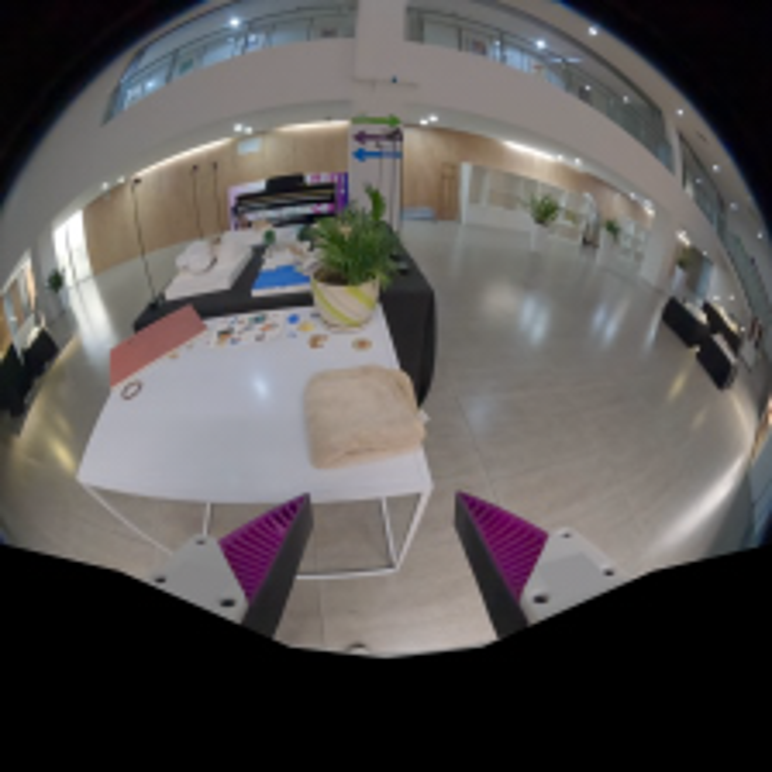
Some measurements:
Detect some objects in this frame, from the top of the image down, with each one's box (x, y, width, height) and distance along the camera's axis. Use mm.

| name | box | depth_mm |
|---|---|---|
| potted green plant | [310, 186, 90, 145] | 636 |
| potted green plant | [527, 193, 35, 59] | 3756 |
| potted green plant | [596, 217, 24, 45] | 4048 |
| potted green plant | [296, 224, 18, 24] | 1559 |
| white folded cloth | [176, 241, 38, 31] | 1031 |
| blue book | [252, 265, 58, 31] | 1036 |
| beige folded towel | [303, 365, 121, 104] | 551 |
| brown ring | [121, 383, 20, 17] | 582 |

